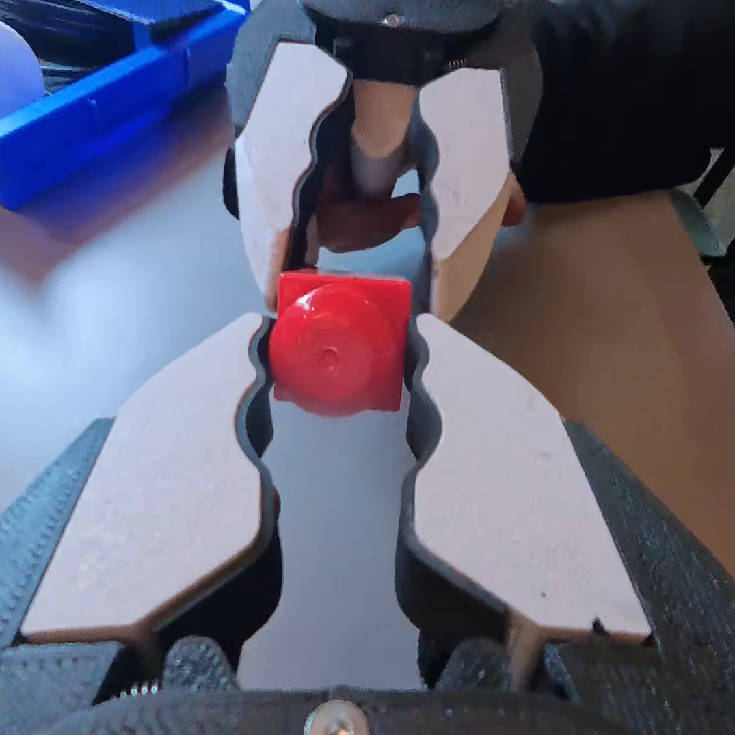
1. For this image, is the spot at pixel (x=8, y=164) less than 20 centimeters away from the camera?
A. No
B. Yes
A
2. What's the straight distance from the spot at pixel (x=321, y=463) over to the red toy block seen at (x=335, y=350)?
A. 12.9 centimeters
B. 4.0 centimeters
C. 2.2 centimeters
D. 7.1 centimeters
A
3. Which of the red toy block seen at (x=335, y=350) and the spot at pixel (x=321, y=463) is the camera farther from?
A. the spot at pixel (x=321, y=463)
B. the red toy block seen at (x=335, y=350)
A
